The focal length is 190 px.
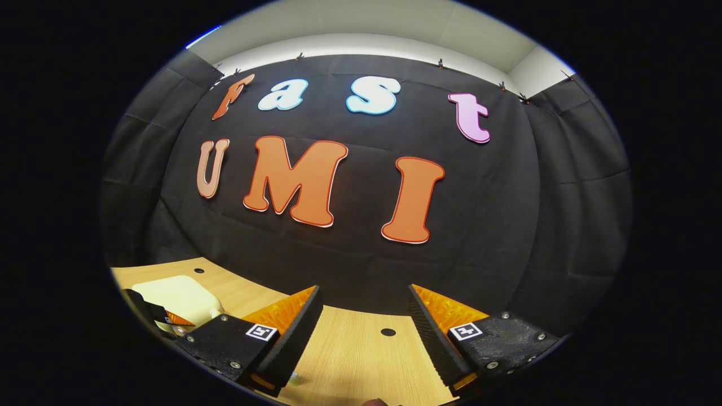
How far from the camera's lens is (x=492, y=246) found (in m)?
0.540

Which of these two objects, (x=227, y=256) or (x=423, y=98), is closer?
(x=423, y=98)

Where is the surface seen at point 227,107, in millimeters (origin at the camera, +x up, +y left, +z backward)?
(597, 617, -535)

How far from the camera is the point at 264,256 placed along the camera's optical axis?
0.591 m

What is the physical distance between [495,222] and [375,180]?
45.4 cm

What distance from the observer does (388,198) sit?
0.537 m

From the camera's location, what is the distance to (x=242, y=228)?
583mm

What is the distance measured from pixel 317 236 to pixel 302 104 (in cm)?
53.1

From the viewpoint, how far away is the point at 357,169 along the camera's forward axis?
0.531 metres

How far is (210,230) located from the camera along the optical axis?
60.0 centimetres

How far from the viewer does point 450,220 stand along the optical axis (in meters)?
0.537

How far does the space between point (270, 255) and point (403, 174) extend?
0.532 m

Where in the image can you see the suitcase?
(177, 296)

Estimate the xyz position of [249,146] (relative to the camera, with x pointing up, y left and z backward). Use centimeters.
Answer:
(31.0, 40.1, -54.4)

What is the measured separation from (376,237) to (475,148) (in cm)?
48.5

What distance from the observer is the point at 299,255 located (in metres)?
0.579
